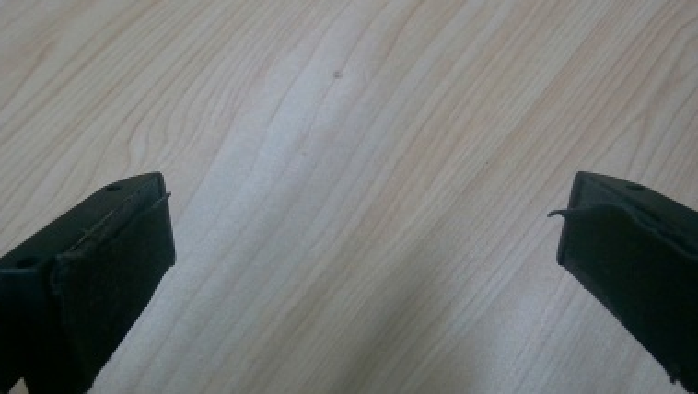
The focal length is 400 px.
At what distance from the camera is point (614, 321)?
14.0 cm

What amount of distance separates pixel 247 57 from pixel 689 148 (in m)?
0.19

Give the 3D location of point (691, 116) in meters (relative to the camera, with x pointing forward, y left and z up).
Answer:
(0.168, -0.141, 0.033)

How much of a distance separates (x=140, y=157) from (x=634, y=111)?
0.21 meters

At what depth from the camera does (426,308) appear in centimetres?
14.1

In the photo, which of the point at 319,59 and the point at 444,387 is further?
the point at 319,59

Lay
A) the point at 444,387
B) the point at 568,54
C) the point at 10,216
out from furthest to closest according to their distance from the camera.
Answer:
the point at 568,54 > the point at 10,216 > the point at 444,387

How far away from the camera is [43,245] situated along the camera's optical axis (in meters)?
0.06

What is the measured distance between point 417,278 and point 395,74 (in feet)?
0.29

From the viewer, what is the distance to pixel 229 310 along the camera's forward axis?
0.14 meters

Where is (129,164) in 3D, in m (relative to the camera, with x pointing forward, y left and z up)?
(0.161, 0.091, 0.013)

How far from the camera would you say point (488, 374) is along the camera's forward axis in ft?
0.44

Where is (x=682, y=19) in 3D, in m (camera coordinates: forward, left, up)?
(0.185, -0.152, 0.081)

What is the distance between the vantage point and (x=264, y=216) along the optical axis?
153mm

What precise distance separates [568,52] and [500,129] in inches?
2.06

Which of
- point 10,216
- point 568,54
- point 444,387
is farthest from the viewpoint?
point 568,54

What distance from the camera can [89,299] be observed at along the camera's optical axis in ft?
0.20

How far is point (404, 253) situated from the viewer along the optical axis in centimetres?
14.8

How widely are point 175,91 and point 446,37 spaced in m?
0.12

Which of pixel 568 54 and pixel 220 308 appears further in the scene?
pixel 568 54

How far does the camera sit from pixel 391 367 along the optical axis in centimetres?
13.5

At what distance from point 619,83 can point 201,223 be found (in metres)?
0.18

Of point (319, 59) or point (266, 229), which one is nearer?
point (266, 229)
